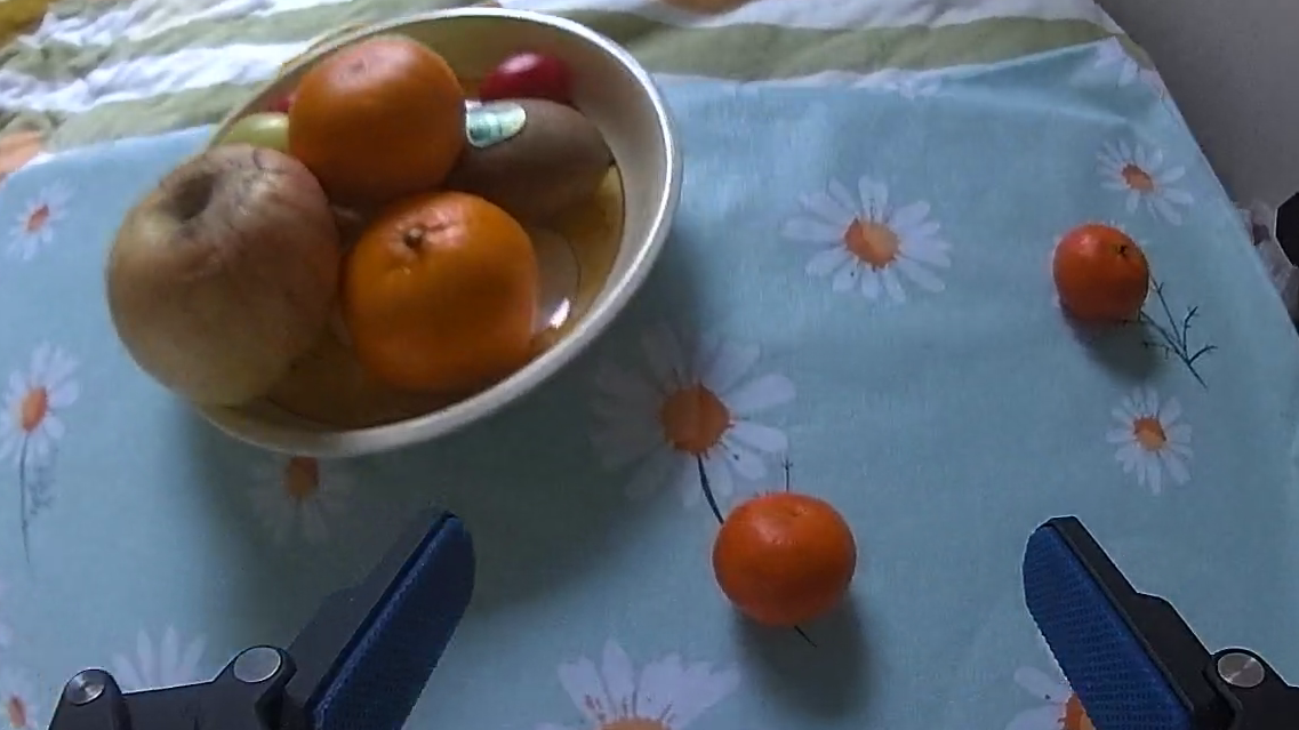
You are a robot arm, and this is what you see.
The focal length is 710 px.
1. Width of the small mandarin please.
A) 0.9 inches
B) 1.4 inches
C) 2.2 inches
B
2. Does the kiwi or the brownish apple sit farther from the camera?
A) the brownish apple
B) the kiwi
B
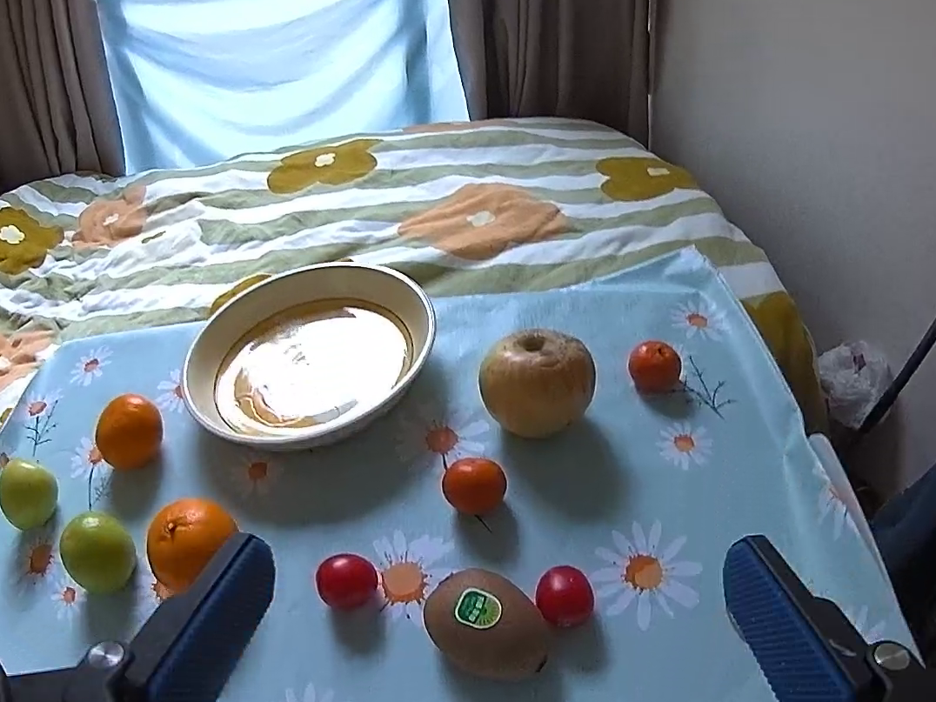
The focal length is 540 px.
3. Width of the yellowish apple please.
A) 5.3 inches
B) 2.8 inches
B
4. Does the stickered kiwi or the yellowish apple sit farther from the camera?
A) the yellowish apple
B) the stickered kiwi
A
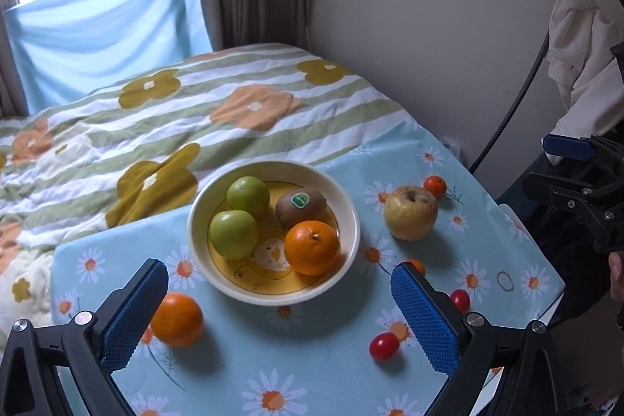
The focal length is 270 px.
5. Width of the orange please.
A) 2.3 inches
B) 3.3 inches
A
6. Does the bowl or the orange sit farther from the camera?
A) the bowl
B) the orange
A
